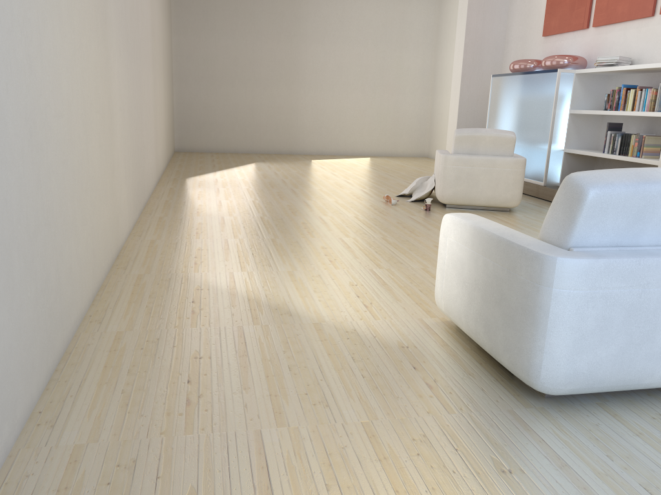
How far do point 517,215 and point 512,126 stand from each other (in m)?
2.37

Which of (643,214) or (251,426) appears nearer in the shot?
(251,426)

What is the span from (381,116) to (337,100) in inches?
40.1

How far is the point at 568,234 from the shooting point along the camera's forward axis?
2023 mm

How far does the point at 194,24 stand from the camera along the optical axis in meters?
11.0

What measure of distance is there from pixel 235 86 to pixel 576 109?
6818 mm

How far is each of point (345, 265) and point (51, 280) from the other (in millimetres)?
2002

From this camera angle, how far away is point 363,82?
11959 mm

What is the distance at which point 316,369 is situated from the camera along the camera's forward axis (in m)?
2.29

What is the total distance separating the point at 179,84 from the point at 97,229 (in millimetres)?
8835

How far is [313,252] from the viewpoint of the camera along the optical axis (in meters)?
4.10

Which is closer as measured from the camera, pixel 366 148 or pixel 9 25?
pixel 9 25

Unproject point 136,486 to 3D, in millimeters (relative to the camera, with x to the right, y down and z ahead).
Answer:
(-529, 652, 1561)

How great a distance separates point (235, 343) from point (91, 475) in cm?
97

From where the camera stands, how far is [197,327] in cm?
267

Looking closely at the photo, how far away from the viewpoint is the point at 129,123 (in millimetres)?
4502

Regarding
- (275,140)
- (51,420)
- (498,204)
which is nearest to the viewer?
(51,420)

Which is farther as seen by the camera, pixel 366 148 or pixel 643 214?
pixel 366 148

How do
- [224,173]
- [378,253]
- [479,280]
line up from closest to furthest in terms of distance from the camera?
[479,280], [378,253], [224,173]

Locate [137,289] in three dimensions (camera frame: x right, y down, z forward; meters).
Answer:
(-1.07, 0.23, 3.17)

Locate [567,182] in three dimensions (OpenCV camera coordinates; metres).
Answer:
(0.84, -0.23, 2.03)

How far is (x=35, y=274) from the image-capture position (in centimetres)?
196

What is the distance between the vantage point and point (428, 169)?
1005 centimetres
